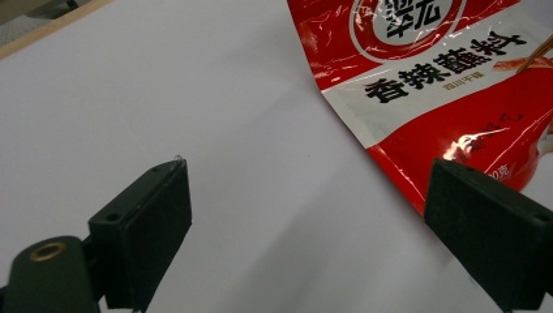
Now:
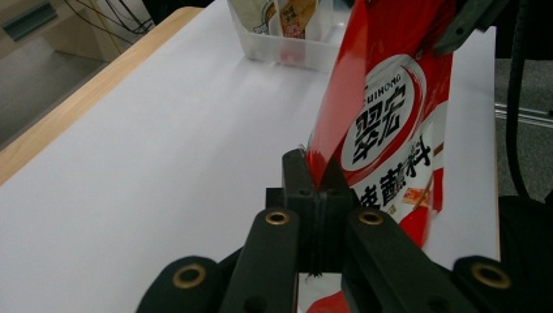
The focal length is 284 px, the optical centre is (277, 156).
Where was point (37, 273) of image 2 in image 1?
[98, 80]
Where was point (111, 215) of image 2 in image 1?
[175, 48]
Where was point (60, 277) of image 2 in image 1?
[117, 86]
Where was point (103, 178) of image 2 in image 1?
[176, 19]
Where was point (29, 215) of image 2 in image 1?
[104, 38]
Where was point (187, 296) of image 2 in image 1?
on the gripper
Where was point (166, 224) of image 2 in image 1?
[227, 62]
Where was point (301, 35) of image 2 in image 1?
out of view
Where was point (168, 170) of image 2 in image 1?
[241, 20]
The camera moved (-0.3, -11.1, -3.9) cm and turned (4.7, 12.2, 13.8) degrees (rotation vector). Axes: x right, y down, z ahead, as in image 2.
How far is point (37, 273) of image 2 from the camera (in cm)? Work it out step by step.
In image 1: (98, 80)
Lens distortion: small
Corrected for the turn = (98, 80) rotated by (-4.7, -12.2, -13.8) degrees = (-11, 153)
Shift in y = 153 - 273 = -120 px
Pixels from centre = 153 - 156 = -3 px
Depth = (focal length * move down - pixels from centre * move ahead) / shift = (284 * (-11.1) - (-3) * (-3.9)) / (-120) = (-3152.4 - 11.7) / (-120) = -3164.1 / (-120) = 26.4 cm
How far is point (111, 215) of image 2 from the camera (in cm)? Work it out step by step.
In image 1: (175, 48)
Lens distortion: small
Corrected for the turn = (175, 48) rotated by (-4.7, -12.2, -13.8) degrees = (81, 100)
Shift in y = 100 - 215 = -115 px
Pixels from centre = 100 - 156 = -56 px
Depth = (focal length * move down - pixels from centre * move ahead) / shift = (284 * (-11.1) - (-56) * (-3.9)) / (-115) = (-3152.4 - 218.4) / (-115) = -3370.8 / (-115) = 29.3 cm
